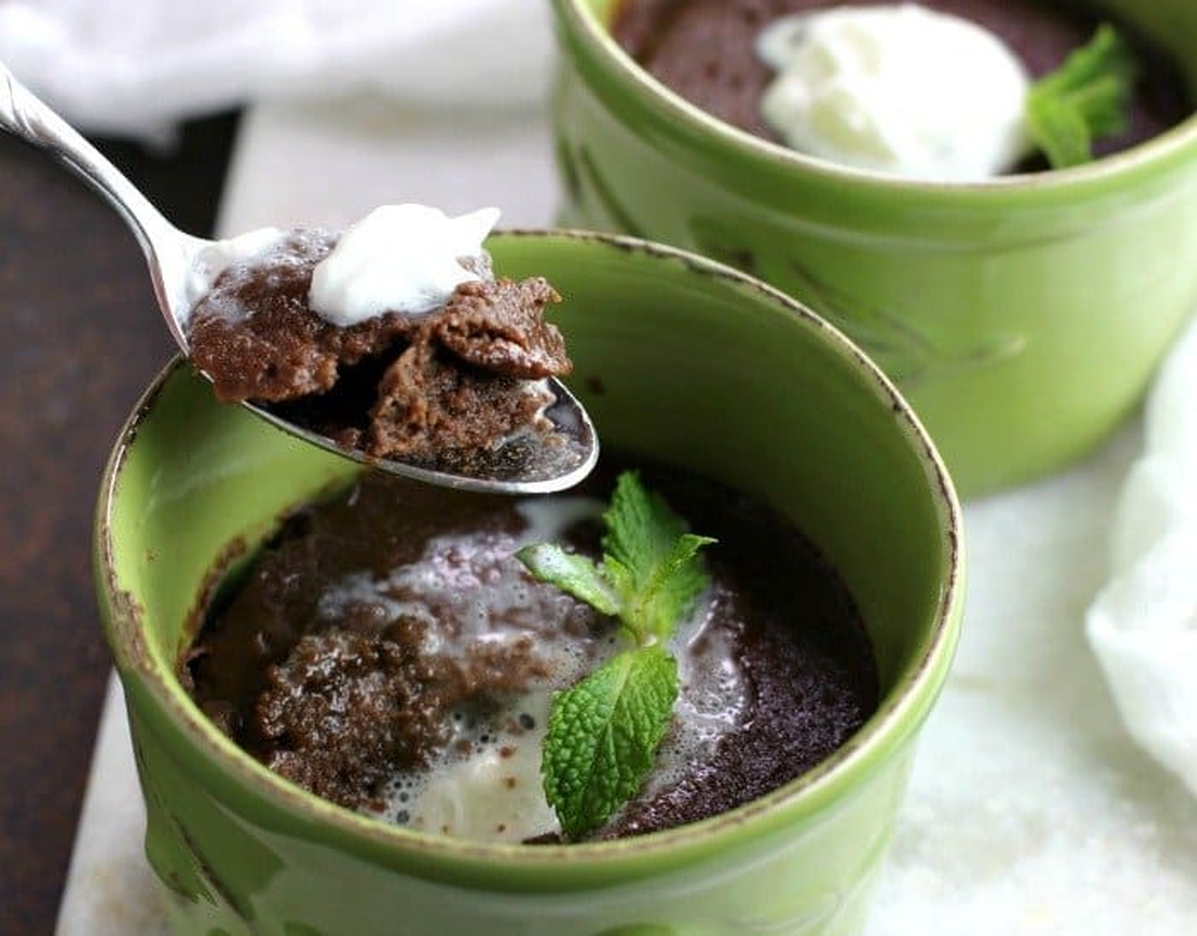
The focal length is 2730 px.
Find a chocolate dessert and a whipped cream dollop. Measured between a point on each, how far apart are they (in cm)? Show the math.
Chocolate dessert: pixel (484, 635), depth: about 34.8 cm
Whipped cream dollop: pixel (399, 262), depth: about 32.0 cm
Difference across the image: about 4.6 cm
Depth difference = 34.8 - 32.0 = 2.8 cm
Straight-line distance = sqrt(difference across the image^2 + depth difference^2) = sqrt(4.6^2 + 2.8^2) = 5.4 cm
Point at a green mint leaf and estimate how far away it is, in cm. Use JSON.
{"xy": [606, 736], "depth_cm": 32.3}
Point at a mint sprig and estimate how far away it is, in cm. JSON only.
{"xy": [636, 675], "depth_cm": 33.0}
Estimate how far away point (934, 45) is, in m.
0.434
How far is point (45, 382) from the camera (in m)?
0.461
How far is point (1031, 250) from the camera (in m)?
0.381
